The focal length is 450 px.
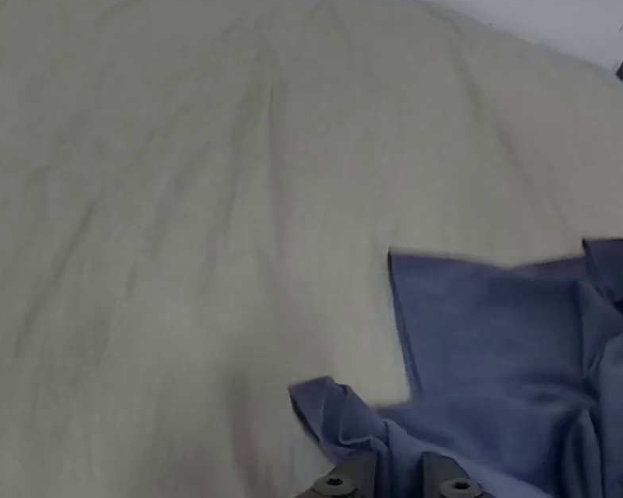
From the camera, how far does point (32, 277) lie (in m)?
0.234

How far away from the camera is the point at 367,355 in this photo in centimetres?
23.9

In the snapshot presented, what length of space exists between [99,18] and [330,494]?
0.576 m

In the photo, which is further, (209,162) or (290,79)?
(290,79)

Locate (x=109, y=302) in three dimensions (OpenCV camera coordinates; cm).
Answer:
(-11.1, 2.8, 23.4)

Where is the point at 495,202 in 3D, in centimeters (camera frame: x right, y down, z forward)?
(15.2, -4.0, 35.5)

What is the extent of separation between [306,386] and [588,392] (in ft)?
0.533

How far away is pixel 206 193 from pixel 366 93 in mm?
222

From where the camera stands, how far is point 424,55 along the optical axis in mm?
574

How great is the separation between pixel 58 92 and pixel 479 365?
1.310 ft

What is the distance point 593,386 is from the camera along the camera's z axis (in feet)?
0.725

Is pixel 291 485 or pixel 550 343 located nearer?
pixel 291 485

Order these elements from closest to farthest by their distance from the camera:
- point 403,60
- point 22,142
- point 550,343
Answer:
point 550,343, point 22,142, point 403,60

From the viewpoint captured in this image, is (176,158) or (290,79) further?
(290,79)

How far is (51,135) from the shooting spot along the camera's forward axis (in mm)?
316

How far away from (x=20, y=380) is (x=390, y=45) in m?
0.563

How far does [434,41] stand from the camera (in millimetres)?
638

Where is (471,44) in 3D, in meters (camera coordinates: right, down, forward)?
(0.257, -0.352, 0.686)

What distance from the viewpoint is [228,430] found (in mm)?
199

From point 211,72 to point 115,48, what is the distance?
4.68 inches

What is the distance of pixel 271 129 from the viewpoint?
364 mm

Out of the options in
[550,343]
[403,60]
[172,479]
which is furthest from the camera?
[403,60]

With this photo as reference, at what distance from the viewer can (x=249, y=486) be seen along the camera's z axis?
0.183 meters
